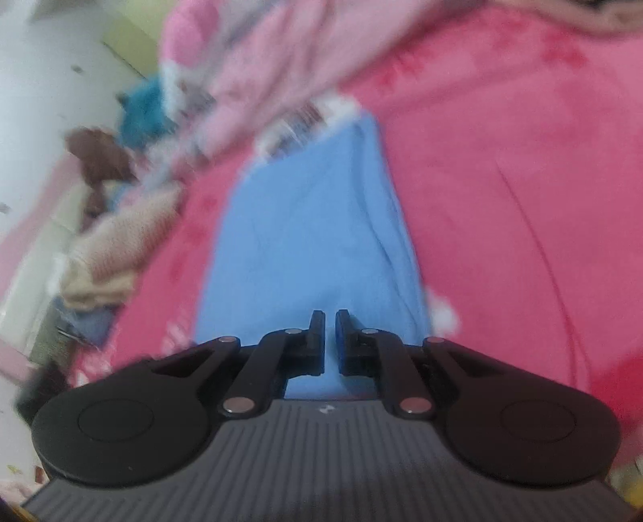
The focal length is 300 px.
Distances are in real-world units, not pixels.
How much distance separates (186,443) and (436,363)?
65 mm

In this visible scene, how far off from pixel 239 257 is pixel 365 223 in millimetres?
133

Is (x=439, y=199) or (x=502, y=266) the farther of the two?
(x=439, y=199)

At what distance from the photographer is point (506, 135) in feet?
0.587

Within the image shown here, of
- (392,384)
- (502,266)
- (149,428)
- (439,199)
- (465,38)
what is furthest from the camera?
(465,38)

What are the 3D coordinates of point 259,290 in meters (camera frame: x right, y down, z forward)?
(-0.051, 0.034, 0.225)

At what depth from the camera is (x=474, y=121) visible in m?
0.206

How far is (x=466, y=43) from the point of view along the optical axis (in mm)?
279

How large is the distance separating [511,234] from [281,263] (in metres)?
0.162

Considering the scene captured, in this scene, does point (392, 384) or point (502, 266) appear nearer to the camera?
point (392, 384)

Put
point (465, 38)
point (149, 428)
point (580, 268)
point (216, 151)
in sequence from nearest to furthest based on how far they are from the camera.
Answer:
point (149, 428)
point (580, 268)
point (465, 38)
point (216, 151)

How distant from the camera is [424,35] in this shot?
0.362m

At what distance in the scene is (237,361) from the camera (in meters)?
0.083

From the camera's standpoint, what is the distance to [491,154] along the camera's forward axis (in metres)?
0.180

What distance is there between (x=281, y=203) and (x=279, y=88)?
305 mm

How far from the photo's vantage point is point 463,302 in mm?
143

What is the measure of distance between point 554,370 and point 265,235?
0.239m

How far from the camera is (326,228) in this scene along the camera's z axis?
217 millimetres

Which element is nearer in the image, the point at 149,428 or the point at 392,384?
the point at 149,428

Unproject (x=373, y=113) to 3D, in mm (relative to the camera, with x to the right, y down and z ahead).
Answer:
(52, -145, 305)

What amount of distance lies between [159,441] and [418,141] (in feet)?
0.838

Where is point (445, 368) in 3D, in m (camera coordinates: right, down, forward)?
(0.031, 0.032, 0.070)

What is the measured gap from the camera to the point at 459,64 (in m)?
0.263
